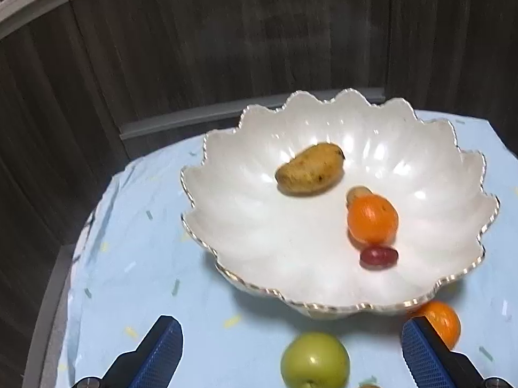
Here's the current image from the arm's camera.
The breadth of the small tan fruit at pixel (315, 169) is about 46 mm.
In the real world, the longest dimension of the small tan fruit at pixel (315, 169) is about 74 mm.
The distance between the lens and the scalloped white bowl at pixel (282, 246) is 303 mm.
